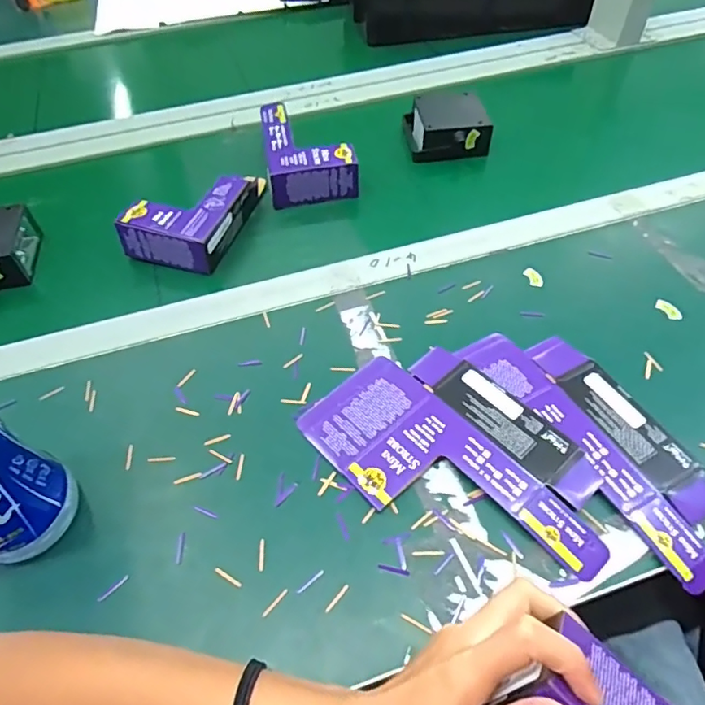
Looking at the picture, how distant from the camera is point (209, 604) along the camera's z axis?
0.338 metres

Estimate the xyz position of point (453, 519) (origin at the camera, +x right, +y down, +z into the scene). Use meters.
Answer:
(0.068, 0.113, 0.369)

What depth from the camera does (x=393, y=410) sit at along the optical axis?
1.349ft

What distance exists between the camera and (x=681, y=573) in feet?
1.128

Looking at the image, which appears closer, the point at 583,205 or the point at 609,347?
the point at 609,347

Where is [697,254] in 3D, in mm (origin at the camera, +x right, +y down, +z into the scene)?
(328, -94, 517)

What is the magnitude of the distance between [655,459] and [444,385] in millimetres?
155

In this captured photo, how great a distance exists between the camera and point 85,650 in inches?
11.26

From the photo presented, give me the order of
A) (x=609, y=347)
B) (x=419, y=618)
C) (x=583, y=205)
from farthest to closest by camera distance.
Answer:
(x=583, y=205) > (x=609, y=347) > (x=419, y=618)

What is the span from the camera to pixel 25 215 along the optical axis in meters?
0.550

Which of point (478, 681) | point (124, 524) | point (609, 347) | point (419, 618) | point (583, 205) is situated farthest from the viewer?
point (583, 205)

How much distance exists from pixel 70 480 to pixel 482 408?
0.299m

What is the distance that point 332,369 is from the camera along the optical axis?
1.457 ft

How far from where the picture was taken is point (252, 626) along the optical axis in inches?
12.98

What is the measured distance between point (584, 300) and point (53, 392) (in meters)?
0.463

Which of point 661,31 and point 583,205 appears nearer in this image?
point 583,205

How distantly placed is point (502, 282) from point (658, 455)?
0.632 feet

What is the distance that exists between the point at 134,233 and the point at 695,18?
92.1cm

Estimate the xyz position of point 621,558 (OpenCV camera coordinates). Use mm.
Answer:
(172, 131, 350)

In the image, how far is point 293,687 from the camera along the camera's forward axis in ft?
0.917

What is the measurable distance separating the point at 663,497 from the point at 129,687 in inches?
13.74

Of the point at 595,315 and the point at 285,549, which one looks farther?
the point at 595,315

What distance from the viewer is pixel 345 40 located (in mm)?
980
